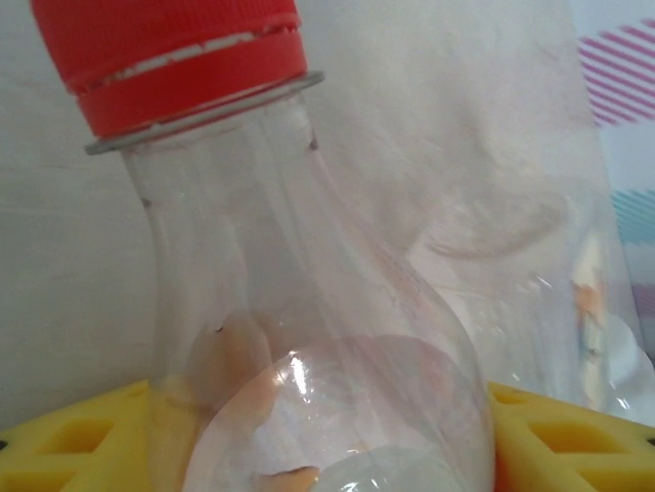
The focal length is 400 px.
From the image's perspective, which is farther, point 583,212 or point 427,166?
point 583,212

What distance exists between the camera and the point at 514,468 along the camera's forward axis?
6.5cm

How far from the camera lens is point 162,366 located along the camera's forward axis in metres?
0.094

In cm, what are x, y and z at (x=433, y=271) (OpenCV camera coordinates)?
(4.8, 1.0, 17.3)

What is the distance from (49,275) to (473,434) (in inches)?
3.41

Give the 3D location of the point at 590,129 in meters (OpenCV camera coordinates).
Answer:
(0.208, -0.091, 0.308)

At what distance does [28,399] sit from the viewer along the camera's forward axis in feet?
0.257

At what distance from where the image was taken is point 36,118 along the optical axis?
76mm

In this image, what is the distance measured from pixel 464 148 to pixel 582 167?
0.596ft

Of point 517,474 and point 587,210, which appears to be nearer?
point 517,474

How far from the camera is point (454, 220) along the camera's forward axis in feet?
0.595

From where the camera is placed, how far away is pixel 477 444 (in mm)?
72

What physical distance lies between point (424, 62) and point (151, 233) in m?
0.124

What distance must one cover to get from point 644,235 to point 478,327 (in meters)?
0.353

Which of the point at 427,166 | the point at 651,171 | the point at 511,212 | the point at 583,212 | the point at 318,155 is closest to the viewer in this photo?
the point at 318,155

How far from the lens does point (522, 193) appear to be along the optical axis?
23.0 centimetres

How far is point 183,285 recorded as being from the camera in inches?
3.77
